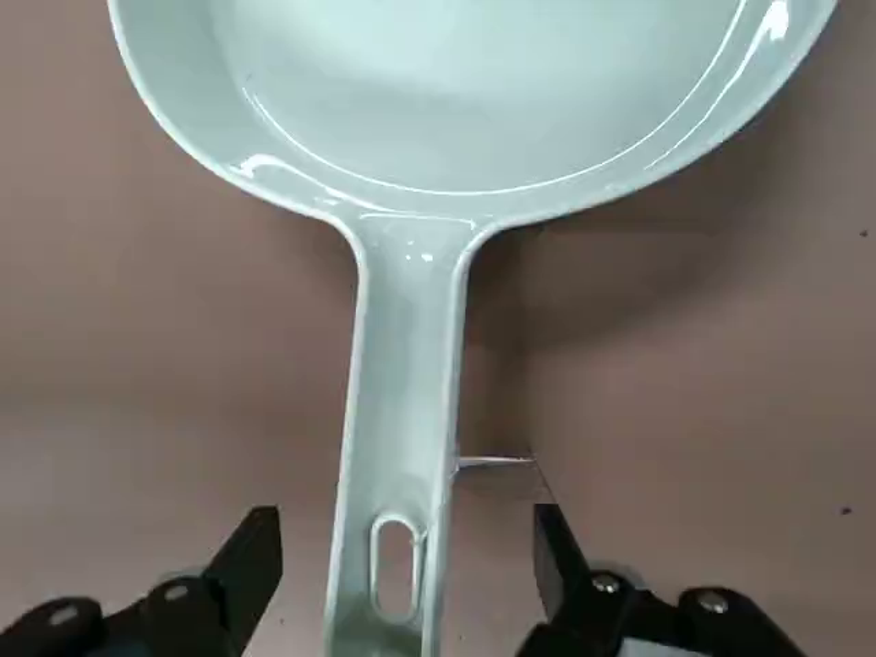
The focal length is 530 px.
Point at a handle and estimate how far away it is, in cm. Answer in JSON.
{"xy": [403, 396], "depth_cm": 14.2}
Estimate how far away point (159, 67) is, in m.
0.167
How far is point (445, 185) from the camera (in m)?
0.202
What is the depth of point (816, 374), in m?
0.190
